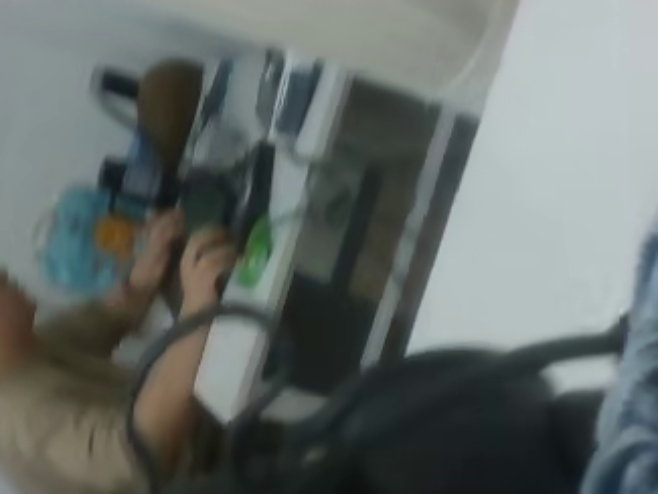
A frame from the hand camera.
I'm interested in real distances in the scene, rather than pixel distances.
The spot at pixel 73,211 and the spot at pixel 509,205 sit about 162 cm from each other.
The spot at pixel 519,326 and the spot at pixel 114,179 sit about 156 cm from each other.
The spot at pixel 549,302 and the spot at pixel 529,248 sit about 5 cm from each other.
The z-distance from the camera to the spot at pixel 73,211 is 229 cm.
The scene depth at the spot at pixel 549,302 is 71 cm.
